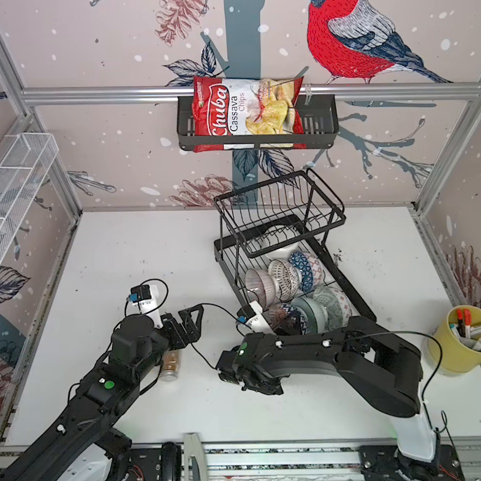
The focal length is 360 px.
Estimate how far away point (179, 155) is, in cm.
112.9
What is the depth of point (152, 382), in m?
0.682
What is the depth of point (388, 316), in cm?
96.8
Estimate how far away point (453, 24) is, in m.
0.839
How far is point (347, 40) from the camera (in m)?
0.878
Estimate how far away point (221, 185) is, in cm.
121.8
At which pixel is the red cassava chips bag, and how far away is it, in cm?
(222, 106), 88.8 cm
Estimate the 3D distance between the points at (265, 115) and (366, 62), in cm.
29.2
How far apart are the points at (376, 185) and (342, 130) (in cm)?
26.9
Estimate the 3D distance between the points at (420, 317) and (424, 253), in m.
0.236
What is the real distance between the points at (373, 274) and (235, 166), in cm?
53.5
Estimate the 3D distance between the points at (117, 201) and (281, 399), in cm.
82.5
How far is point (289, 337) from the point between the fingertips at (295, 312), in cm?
10.8
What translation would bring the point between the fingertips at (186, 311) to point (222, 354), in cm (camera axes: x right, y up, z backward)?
8.1, -8.1, 4.8
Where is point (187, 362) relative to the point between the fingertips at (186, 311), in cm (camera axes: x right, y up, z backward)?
-0.9, -14.2, -8.2
